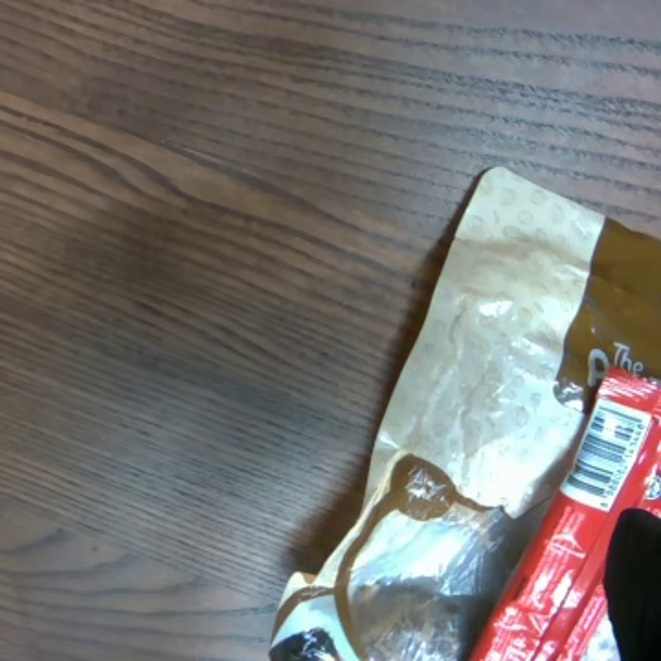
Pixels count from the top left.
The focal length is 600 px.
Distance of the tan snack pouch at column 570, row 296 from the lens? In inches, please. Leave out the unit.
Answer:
7.6
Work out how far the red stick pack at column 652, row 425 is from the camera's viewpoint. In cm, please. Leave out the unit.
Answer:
17.5
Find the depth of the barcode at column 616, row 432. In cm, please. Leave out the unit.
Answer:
17.7
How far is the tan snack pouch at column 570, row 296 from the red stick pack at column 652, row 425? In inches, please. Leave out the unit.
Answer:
1.8
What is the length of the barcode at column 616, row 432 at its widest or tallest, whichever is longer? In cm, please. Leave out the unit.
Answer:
3.2
